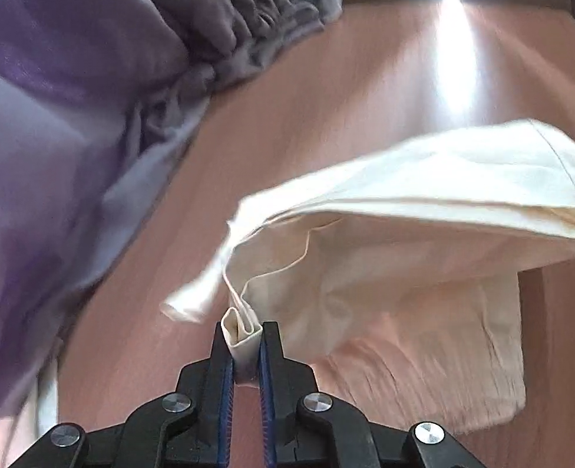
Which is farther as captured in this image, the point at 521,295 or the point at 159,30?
the point at 159,30

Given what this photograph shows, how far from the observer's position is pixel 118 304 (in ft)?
0.944

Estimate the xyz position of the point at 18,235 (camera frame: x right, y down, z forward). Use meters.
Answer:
(-0.207, 0.000, 0.225)

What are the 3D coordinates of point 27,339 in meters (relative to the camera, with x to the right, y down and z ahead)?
(-0.224, 0.093, 0.246)

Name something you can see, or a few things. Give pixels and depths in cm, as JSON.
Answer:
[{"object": "reddish-brown wooden table", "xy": [397, 75], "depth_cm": 37.7}]

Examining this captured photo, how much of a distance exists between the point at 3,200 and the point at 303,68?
38.2cm

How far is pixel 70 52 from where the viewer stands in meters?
0.256

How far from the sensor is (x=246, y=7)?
41.9 cm

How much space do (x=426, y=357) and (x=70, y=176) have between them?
1.003 feet

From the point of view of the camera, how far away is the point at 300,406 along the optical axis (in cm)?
7.7

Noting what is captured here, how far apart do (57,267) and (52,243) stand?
2.6 centimetres

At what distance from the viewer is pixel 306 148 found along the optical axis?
0.339 metres

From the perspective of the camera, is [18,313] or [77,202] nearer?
[18,313]

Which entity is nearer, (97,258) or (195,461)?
(195,461)

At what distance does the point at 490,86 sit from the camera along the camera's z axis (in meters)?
0.327

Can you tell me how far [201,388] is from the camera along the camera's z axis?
0.284ft

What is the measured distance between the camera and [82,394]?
241mm

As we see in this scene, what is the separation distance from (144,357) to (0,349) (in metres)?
0.132
